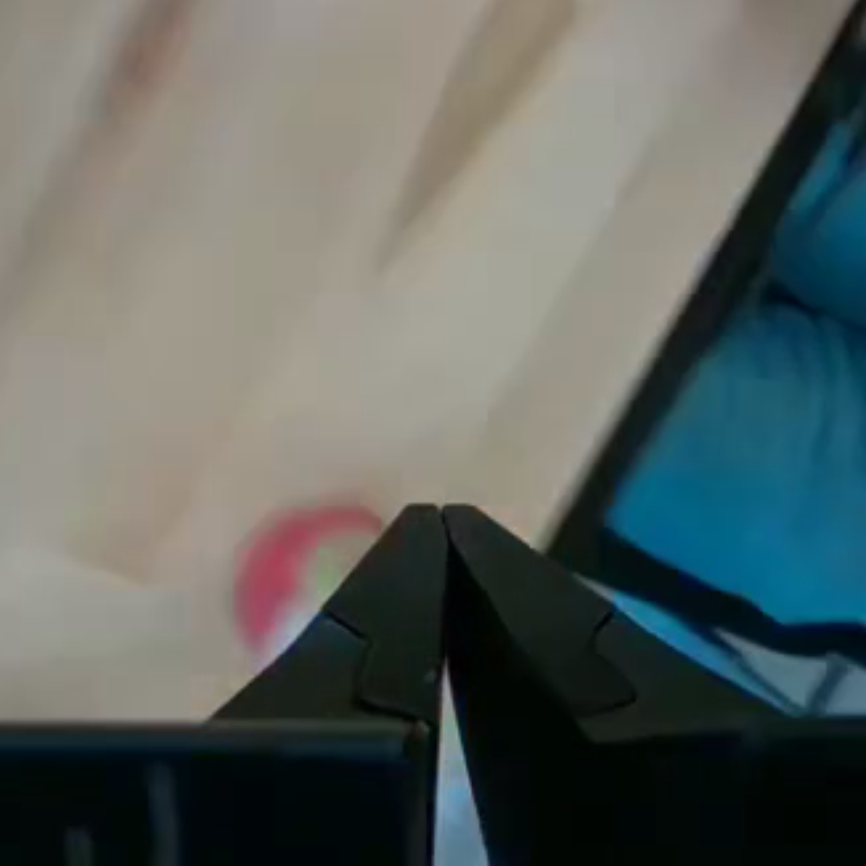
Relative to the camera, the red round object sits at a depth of 308 mm.
